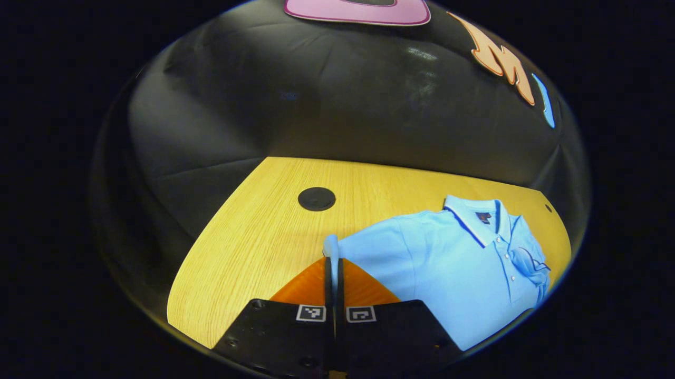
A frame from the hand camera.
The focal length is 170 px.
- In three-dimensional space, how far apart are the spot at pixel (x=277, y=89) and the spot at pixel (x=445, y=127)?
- A string stretched from the spot at pixel (x=277, y=89) to the spot at pixel (x=445, y=127) would measure 31.7 centimeters.
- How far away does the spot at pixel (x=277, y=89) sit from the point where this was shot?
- The range from the camera to the spot at pixel (x=277, y=89) is 22.2 centimeters.
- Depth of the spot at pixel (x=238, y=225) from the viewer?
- Along the camera's viewing axis, the spot at pixel (x=238, y=225) is 16.9 centimeters out.
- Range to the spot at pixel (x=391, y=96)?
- From the viewpoint of this photo, the spot at pixel (x=391, y=96) is 22.6 centimeters away.
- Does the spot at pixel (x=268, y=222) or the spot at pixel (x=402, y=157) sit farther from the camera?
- Given the spot at pixel (x=268, y=222) and the spot at pixel (x=402, y=157), the farther one from the lens is the spot at pixel (x=402, y=157).
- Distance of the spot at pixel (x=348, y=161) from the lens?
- The spot at pixel (x=348, y=161) sits 32.2 centimeters from the camera.
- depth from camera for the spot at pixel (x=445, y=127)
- In camera coordinates, the spot at pixel (x=445, y=127) has a depth of 25.1 centimeters.
